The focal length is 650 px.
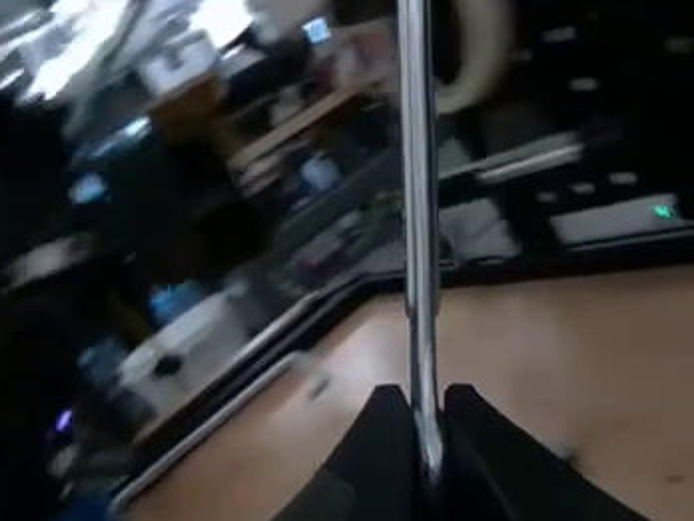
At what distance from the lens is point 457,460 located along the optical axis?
8.1cm

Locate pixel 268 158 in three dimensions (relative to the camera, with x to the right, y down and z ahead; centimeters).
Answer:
(-27.8, -35.9, 234.5)

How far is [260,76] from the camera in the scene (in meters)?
2.33

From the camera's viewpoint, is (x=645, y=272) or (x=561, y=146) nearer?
(x=561, y=146)

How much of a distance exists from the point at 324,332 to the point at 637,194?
1.132 ft

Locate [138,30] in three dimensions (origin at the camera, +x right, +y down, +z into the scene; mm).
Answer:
(-1394, -1533, 4464)

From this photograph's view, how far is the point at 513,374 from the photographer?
38.4cm

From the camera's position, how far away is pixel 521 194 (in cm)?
47.8

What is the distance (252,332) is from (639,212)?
2.00m

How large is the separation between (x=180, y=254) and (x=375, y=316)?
379 mm

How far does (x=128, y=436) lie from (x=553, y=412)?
0.45 meters

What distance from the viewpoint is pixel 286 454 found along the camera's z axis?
0.46m

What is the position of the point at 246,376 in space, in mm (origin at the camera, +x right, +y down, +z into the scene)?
(-99, 115, 641)

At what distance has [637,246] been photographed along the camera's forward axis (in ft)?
1.34

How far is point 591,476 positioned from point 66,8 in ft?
15.45

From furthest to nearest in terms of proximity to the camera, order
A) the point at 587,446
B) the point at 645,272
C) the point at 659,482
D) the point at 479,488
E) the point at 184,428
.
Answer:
the point at 184,428 > the point at 645,272 > the point at 587,446 > the point at 659,482 > the point at 479,488

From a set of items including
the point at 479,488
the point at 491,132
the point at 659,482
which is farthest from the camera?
the point at 491,132

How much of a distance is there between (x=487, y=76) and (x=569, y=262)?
153mm

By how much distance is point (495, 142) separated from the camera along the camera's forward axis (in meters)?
0.46

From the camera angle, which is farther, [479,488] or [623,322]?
[623,322]

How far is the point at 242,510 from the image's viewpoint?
0.42 meters

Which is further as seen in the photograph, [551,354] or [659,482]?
[551,354]

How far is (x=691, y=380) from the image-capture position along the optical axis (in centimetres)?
29.1
